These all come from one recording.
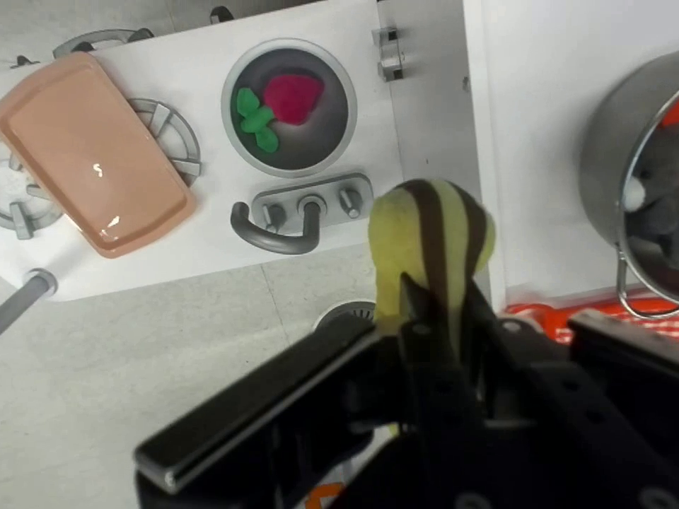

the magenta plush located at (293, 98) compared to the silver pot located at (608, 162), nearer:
silver pot
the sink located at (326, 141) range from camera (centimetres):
65.9
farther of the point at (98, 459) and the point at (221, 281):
point at (98, 459)
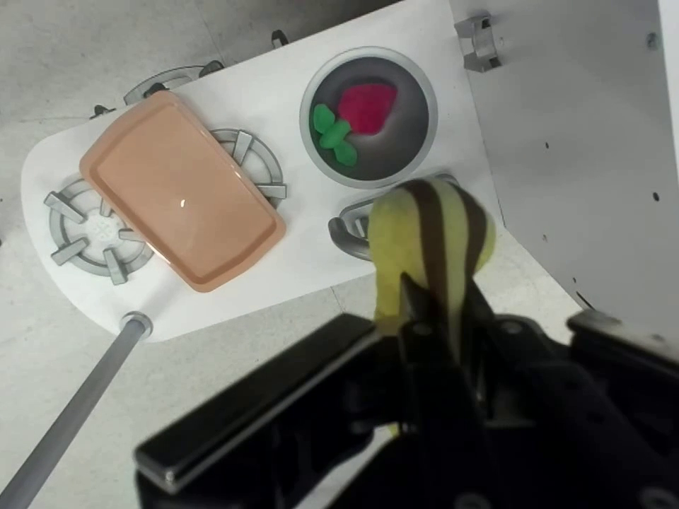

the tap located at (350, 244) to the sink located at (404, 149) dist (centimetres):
18.8
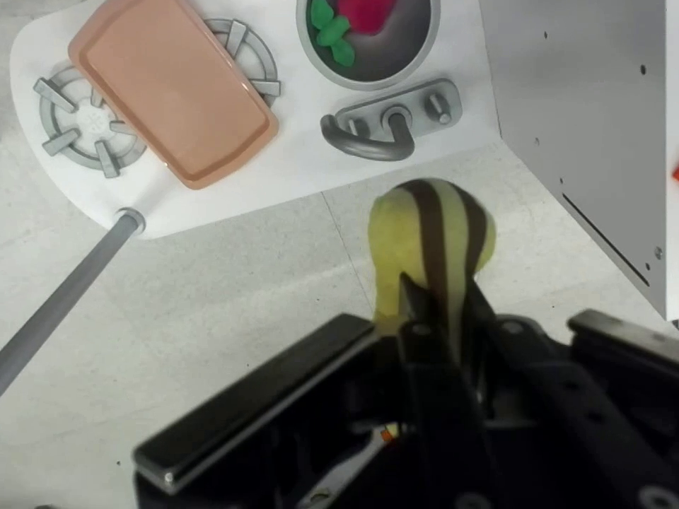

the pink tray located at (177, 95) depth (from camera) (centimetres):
62.5
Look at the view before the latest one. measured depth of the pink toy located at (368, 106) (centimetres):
63.2
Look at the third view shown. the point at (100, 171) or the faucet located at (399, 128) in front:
faucet located at (399, 128)
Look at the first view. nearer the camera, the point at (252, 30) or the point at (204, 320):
point at (252, 30)
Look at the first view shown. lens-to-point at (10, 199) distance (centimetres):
67.5
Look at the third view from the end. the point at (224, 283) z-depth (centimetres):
125.3
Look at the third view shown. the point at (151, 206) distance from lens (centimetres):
72.6
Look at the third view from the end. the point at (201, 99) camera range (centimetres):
62.8
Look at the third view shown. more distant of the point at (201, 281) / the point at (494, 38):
point at (201, 281)
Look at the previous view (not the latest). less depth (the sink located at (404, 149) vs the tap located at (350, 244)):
tap
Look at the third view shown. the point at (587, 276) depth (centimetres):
126.1
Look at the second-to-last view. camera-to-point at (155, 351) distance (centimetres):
130.4
